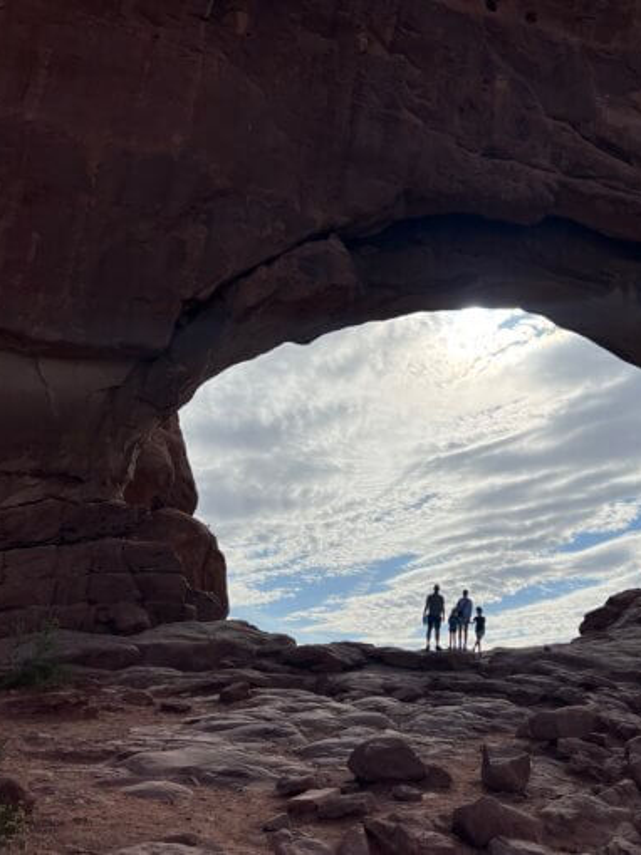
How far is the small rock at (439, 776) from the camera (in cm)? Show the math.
Edge pixels: (420, 782), (454, 782)
True size ~ 27.7 cm
Apparent size = 454 - 420 = 34 px
Focal length ~ 950 px
Distance from the camera = focal length * true size / apparent size = 950 * 27.7 / 34 = 774.0 cm
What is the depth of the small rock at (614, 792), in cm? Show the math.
Edge pixels: (596, 793), (639, 793)
True size ~ 36.9 cm
Apparent size = 639 - 596 = 43 px
Distance from the camera = focal length * true size / apparent size = 950 * 36.9 / 43 = 815.2 cm
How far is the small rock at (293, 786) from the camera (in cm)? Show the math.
Edge pixels: (274, 792), (315, 777)
True size ~ 33.6 cm
Apparent size = sqrt((315 - 274)**2 + (792 - 777)**2) = 44 px
Distance from the camera = focal length * true size / apparent size = 950 * 33.6 / 44 = 725.5 cm
